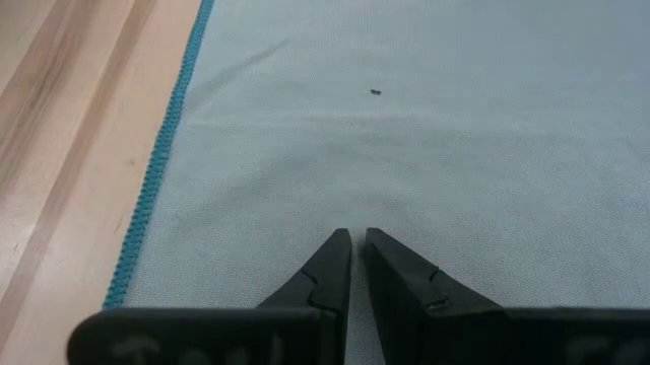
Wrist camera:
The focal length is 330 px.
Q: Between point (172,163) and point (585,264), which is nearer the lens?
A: point (585,264)
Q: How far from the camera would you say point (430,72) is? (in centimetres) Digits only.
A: 13.4
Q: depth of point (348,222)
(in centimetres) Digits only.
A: 11.2
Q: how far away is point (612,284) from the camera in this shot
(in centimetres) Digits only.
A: 10.1
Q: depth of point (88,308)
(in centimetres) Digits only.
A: 10.7
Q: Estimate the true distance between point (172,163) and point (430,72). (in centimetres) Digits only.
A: 10.8
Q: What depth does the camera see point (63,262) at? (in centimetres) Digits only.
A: 11.4
